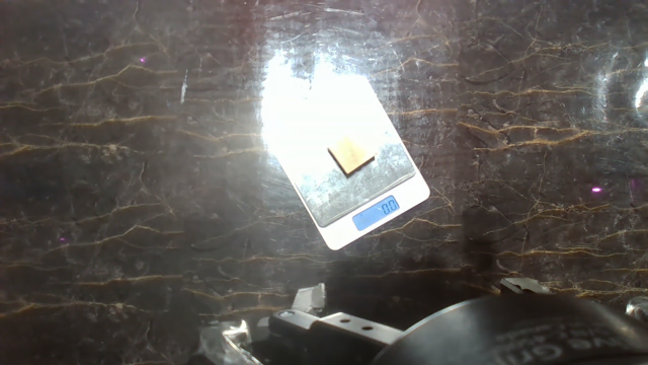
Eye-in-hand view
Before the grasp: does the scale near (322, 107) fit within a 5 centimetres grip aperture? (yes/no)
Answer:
No
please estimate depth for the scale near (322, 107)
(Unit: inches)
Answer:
Approximately 16.5 inches
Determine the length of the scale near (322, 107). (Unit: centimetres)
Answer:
Approximately 17.4 centimetres
